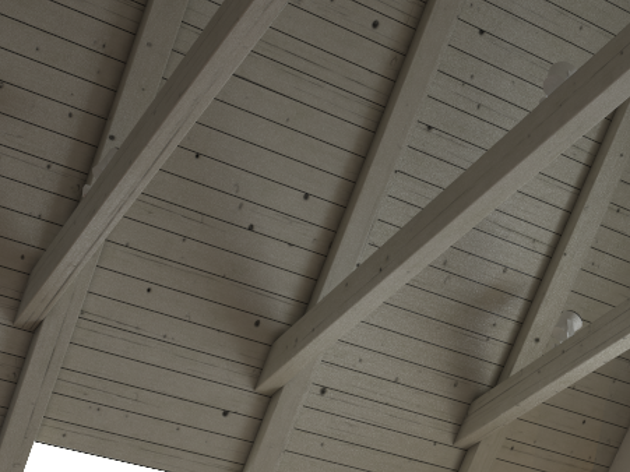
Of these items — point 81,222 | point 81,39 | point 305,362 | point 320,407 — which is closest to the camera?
point 81,222

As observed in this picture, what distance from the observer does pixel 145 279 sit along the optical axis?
278cm

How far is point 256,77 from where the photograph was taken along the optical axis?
2.78 metres

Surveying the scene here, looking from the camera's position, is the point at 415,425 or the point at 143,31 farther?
the point at 415,425

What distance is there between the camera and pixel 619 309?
2.81 meters

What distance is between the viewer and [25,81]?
2.59 meters

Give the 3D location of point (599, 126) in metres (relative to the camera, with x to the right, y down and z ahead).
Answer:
(0.71, -0.27, 3.14)

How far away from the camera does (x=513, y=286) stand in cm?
316

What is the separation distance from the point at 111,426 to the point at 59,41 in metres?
0.87

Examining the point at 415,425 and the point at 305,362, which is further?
the point at 415,425

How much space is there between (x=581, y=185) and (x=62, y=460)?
4.90 feet

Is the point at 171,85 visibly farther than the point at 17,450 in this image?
No

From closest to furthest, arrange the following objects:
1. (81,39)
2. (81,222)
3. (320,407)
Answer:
(81,222), (81,39), (320,407)

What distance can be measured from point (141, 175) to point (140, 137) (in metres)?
0.07

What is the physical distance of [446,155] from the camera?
3.00m

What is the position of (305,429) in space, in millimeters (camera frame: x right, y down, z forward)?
(-25, 480, 3028)

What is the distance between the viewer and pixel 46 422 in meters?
2.77

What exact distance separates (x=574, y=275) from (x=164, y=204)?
1.10 meters

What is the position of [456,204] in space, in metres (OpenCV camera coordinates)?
(0.27, -0.06, 2.41)

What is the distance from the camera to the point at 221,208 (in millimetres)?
2814

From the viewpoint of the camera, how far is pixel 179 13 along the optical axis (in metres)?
2.64

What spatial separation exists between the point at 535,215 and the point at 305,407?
0.76 metres

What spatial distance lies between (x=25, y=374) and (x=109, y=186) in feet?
1.92
